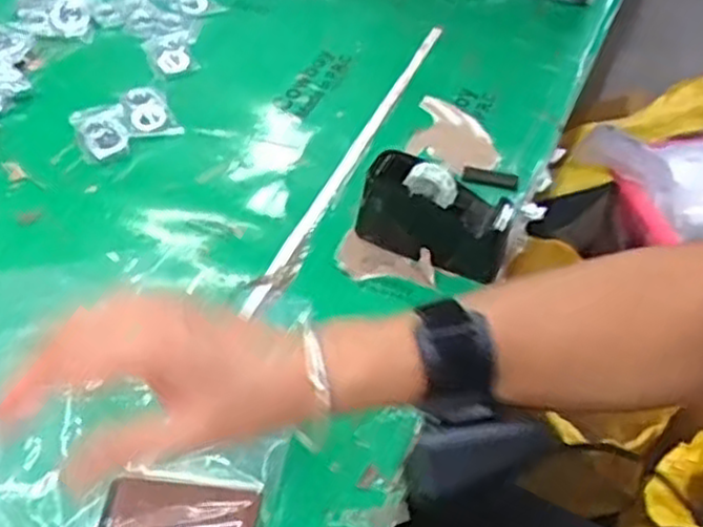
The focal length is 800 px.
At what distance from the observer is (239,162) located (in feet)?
2.233

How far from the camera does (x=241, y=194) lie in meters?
0.654

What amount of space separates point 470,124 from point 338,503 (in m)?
0.368

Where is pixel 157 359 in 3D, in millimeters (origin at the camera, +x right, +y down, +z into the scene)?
(-89, 44, 364)

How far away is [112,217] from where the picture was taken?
0.630 meters

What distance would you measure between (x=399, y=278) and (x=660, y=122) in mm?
689

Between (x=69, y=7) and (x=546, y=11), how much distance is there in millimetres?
488

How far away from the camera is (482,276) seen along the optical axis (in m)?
0.596

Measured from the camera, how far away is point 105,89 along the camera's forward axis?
2.392ft

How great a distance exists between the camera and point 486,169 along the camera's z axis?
67.9cm

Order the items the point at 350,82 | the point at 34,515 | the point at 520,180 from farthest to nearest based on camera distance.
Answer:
1. the point at 350,82
2. the point at 520,180
3. the point at 34,515

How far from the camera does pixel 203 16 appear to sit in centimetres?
79.5

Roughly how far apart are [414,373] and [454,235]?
8.84 inches

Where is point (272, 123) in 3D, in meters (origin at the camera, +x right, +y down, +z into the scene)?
(-0.071, -0.127, 0.723)

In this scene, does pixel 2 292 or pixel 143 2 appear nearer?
pixel 2 292

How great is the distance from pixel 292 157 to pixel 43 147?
20.9 centimetres

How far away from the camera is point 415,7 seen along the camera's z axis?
2.711ft

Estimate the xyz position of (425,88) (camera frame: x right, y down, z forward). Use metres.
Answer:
(0.068, -0.162, 0.737)

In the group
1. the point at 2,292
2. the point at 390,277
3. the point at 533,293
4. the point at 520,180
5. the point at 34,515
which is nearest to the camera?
the point at 533,293

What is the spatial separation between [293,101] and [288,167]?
0.280 feet

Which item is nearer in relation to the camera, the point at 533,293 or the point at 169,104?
the point at 533,293

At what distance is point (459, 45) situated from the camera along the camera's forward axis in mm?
806

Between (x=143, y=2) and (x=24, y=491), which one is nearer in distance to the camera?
(x=24, y=491)
